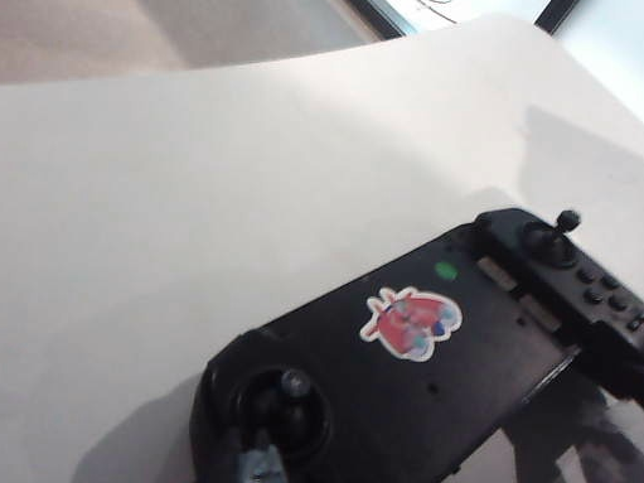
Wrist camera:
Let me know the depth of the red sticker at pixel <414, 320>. Roughly 0.248m.
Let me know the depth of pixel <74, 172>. Roughly 0.260m.
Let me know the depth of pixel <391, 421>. Roughly 0.212m.
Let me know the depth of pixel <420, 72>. Roughly 0.436m.
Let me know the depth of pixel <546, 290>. Roughly 0.279m.
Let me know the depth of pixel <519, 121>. Roughly 0.447m.
